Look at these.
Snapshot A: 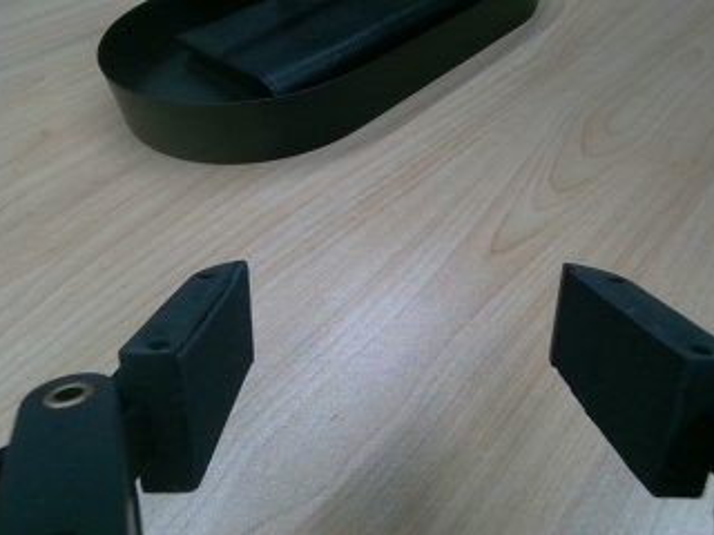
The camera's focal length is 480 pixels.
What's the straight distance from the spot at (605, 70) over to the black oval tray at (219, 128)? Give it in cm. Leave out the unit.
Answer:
20.5
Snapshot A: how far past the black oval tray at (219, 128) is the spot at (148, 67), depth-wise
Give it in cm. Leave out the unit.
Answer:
6.6
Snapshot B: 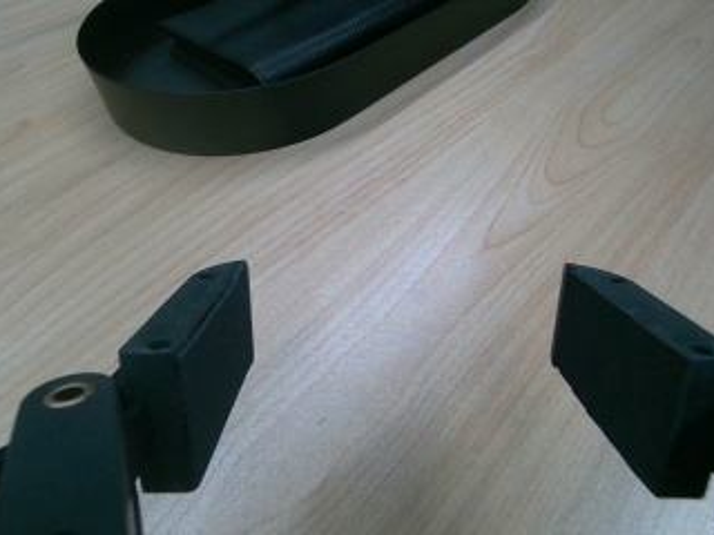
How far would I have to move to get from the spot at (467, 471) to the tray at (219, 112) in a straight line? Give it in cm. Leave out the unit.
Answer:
16.2
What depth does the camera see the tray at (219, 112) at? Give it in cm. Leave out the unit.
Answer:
19.8
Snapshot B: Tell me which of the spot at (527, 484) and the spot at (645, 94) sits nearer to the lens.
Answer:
spot at (527, 484)
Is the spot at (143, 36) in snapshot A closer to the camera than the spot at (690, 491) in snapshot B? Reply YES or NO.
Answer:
NO
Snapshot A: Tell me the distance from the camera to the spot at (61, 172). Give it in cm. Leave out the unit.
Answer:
22.3
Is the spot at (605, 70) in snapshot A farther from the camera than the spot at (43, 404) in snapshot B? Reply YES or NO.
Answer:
YES
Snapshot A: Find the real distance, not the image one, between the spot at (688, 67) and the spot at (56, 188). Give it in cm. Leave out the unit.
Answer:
32.2
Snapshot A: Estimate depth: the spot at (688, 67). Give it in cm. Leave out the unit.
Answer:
25.5
